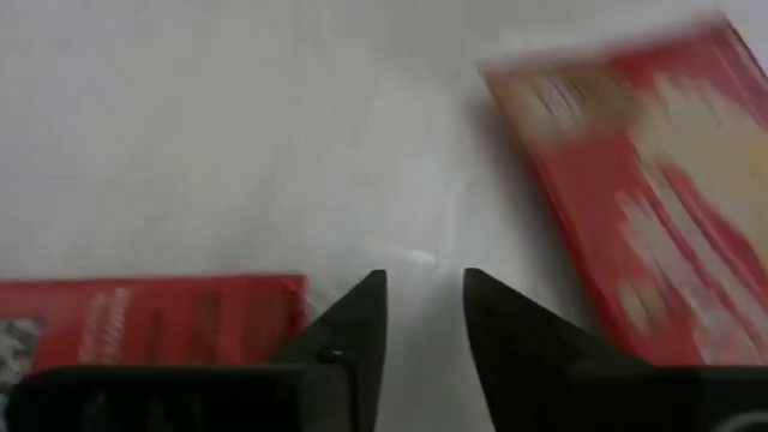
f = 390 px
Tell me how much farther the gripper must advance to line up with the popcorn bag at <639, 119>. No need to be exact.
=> 3 centimetres
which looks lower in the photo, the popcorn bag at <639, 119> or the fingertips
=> The fingertips
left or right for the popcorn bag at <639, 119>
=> Right
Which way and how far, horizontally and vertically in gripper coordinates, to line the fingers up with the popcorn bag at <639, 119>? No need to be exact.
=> 7 centimetres right, then 4 centimetres up
